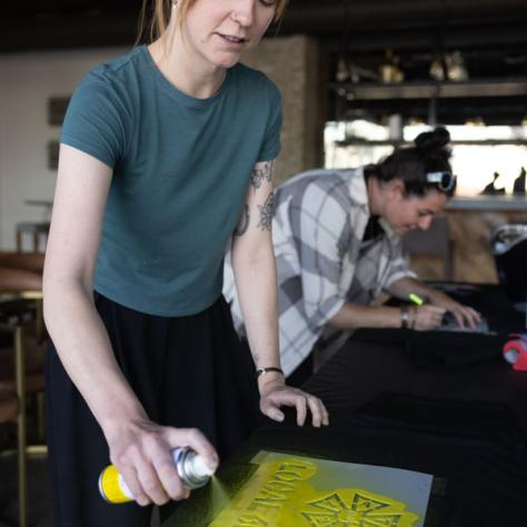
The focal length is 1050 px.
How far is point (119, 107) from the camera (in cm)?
180.8
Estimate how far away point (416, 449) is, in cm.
175.7
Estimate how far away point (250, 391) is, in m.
2.206
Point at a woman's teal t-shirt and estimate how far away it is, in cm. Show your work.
Position in the image: (170, 176)
Opposite edges: (148, 51), (159, 314)
Apparent size = √((159 − 148)² + (314 − 51)²) = 263 px
Real size ≈ 49.8 cm
Depth = focal length × real size ÷ apparent size = 1050 × 49.8 ÷ 263 = 198.8 cm
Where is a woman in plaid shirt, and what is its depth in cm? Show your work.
Position in the image: (357, 246)
Opposite edges: (281, 361), (448, 135)
Apparent size = √((448 − 281)² + (361 − 135)²) = 281 px
Real size ≈ 80.1 cm
Depth = focal length × real size ÷ apparent size = 1050 × 80.1 ÷ 281 = 299.3 cm
